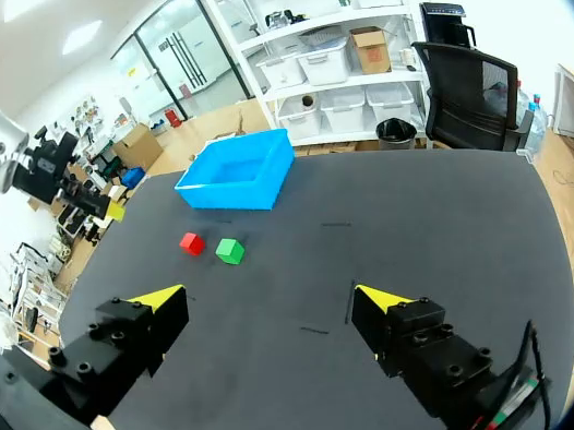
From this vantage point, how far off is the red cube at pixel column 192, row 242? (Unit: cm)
Looks like 39.4 centimetres.
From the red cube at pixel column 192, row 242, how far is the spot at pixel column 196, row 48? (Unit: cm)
Looks like 375.8 centimetres.
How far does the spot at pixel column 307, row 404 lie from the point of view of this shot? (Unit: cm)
The camera is 19.3 centimetres from the spot at pixel column 307, row 404.
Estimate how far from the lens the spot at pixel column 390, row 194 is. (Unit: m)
It's about 0.343 metres away.
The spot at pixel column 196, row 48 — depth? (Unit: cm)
About 273.3 centimetres.
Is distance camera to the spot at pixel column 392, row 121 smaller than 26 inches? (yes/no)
no
